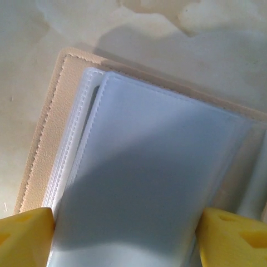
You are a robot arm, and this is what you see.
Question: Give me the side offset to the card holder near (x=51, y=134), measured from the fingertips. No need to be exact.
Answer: 3 centimeters left

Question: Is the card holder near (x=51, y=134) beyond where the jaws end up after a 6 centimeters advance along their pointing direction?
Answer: no

